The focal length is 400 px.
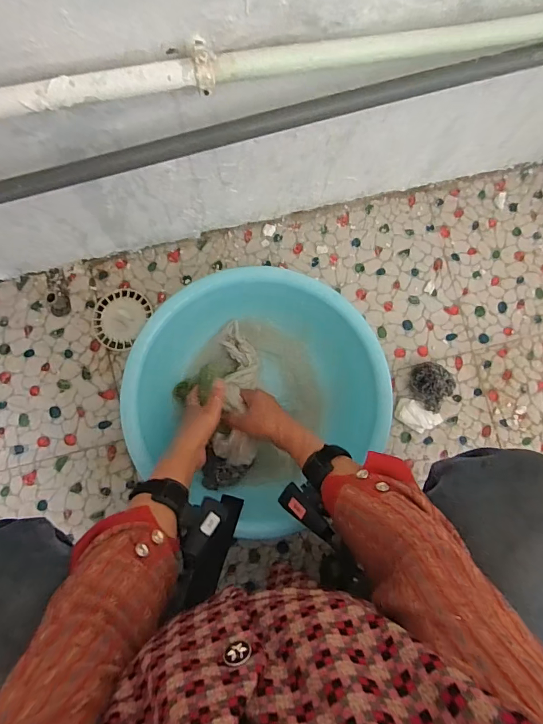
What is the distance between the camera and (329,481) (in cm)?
43.2

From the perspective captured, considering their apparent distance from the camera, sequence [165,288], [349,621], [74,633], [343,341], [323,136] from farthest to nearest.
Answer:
[165,288]
[343,341]
[323,136]
[74,633]
[349,621]

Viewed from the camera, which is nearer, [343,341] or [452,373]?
[343,341]

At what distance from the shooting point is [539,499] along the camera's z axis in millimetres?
332

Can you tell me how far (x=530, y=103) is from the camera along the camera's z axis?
21.50 inches

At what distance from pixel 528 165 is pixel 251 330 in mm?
589

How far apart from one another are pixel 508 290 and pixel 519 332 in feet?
0.25

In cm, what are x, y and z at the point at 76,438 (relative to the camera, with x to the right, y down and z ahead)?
(-31.0, 12.2, 64.3)

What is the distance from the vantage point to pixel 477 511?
369mm

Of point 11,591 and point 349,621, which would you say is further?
point 11,591

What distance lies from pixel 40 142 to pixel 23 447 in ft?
1.49

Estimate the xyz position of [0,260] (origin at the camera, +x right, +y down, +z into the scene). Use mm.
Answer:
(-399, -150, 596)

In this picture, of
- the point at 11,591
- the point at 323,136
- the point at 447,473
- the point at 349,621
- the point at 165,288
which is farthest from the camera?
the point at 165,288

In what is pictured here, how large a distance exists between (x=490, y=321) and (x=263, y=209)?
1.421ft

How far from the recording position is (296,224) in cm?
69.3

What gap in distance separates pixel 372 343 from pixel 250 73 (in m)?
0.36

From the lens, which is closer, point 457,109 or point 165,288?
point 457,109

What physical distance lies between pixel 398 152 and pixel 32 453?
718 millimetres

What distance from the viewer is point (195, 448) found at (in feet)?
1.62

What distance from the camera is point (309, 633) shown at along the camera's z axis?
249 millimetres

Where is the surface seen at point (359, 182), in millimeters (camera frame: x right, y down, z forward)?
(138, -282, 635)

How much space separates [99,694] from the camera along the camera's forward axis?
247 mm

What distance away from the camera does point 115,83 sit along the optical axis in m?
0.32
